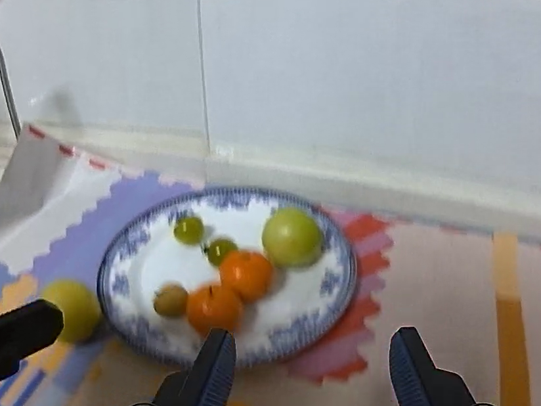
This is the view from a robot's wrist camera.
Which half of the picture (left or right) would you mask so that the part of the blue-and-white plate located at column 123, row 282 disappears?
left
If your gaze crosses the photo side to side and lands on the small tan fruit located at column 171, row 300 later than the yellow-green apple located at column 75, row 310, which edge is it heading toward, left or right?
right
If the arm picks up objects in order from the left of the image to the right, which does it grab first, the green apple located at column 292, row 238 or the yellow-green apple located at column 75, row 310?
the yellow-green apple
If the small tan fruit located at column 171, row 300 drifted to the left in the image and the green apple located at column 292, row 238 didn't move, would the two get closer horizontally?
no
